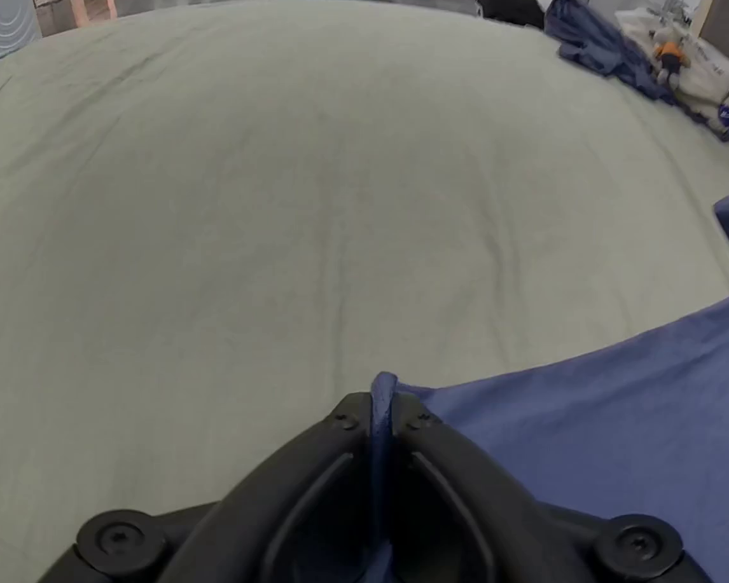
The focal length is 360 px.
Distance of the spot at column 302, row 143 relative to the spot at column 86, row 123 (cm)? Number only.
23.9
what depth is the spot at column 302, row 143 at
Measure in cm. Number only.
26.4
From the viewpoint of this shot, is the spot at column 218, row 125 under 47 cm away? (yes/no)
yes
